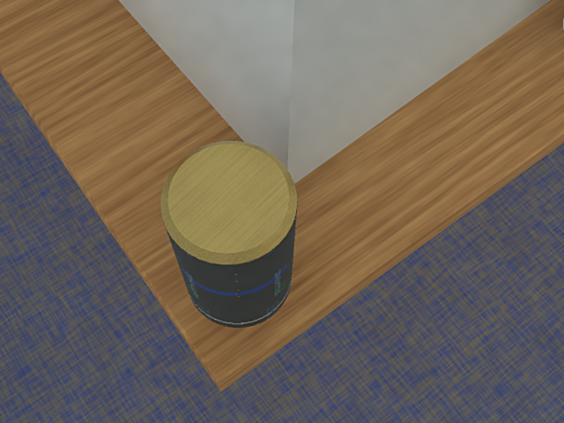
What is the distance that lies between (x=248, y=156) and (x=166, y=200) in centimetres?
4.6

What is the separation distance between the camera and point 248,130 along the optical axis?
1.547 ft

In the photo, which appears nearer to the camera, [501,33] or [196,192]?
[196,192]

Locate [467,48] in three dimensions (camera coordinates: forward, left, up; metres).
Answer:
(0.504, -0.131, 0.116)

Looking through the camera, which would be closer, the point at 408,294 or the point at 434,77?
the point at 434,77

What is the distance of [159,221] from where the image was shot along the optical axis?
1.536ft

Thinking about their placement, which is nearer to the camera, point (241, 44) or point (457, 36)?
point (241, 44)

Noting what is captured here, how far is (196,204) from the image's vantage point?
33.9 centimetres

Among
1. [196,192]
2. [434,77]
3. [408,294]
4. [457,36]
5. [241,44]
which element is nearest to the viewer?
[196,192]

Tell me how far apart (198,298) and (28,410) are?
76.8 cm

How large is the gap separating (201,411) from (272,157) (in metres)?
0.783

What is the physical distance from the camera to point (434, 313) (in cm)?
112.2

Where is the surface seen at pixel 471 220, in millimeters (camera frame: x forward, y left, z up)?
(1188, -317, -15)

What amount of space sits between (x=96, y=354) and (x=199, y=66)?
72.7 centimetres

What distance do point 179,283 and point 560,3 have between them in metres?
0.359

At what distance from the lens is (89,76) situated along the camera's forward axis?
0.514 m

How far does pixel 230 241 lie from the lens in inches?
13.06

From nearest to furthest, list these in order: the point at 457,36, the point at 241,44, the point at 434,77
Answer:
the point at 241,44, the point at 457,36, the point at 434,77

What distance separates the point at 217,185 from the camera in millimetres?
344

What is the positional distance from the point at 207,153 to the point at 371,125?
0.580 feet

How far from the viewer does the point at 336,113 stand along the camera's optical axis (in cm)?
43.5

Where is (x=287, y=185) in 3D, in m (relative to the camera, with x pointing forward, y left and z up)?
(0.344, -0.003, 0.013)

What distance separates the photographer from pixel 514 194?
1.209 meters
